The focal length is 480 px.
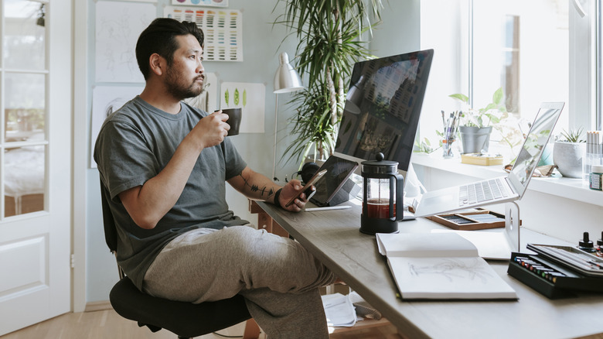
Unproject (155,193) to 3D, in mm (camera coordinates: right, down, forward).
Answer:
(-418, 68, 1377)

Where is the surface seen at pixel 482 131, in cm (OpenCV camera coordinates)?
(88, -18, 232)

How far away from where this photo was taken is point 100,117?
2.83m

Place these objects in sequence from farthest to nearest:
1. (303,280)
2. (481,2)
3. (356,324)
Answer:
(481,2), (356,324), (303,280)

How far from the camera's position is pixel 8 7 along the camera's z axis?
252 centimetres

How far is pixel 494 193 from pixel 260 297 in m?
0.67

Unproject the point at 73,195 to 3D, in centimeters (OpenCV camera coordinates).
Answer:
(-134, 15, 282)

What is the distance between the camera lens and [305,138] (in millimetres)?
2934

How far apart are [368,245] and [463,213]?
0.56 m

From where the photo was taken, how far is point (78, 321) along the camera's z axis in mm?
2723

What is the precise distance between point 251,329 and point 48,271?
128 centimetres

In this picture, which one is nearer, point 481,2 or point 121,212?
point 121,212

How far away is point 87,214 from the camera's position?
9.39 ft

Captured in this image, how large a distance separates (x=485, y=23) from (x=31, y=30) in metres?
2.45

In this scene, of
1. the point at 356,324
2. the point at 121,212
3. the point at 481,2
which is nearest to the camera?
the point at 121,212

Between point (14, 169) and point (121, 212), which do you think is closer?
point (121, 212)

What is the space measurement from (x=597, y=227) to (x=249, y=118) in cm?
209

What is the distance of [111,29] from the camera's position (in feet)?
9.27

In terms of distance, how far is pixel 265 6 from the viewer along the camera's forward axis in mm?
3117

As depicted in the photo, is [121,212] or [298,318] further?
[121,212]

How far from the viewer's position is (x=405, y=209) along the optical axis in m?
1.59

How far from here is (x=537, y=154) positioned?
3.85ft

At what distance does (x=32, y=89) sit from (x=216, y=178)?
1.54m
